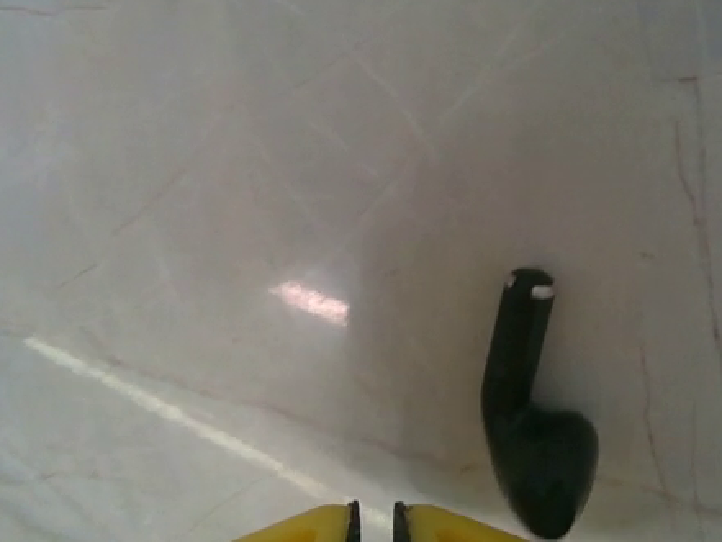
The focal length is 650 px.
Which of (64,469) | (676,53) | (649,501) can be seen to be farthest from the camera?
(64,469)

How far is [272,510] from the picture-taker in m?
0.11

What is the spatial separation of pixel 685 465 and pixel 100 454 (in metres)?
0.10

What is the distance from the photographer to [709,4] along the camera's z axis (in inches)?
2.45

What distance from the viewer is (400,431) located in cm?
9.4

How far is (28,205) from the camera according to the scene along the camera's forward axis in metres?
0.10

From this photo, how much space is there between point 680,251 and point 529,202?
0.69 inches

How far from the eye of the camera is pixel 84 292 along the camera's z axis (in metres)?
0.10

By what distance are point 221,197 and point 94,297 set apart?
0.102 feet

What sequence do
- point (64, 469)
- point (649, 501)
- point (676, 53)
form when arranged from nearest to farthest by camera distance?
1. point (676, 53)
2. point (649, 501)
3. point (64, 469)

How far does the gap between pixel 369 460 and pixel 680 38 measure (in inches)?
2.75

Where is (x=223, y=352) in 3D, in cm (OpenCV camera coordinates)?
(-2.1, 1.3, 9.9)

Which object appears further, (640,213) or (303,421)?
(303,421)

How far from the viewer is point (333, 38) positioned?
0.245 ft

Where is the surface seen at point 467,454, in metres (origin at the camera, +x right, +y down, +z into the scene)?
(0.015, 0.027, 0.092)

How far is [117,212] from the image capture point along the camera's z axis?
94 millimetres

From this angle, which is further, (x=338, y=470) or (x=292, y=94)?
(x=338, y=470)

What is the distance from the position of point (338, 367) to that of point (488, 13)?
0.167 ft

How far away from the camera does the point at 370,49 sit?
0.243 feet

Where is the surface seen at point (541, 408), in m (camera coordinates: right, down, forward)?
(0.024, 0.019, 0.086)

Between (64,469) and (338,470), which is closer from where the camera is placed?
(338,470)

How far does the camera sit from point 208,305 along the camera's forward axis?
0.10 m
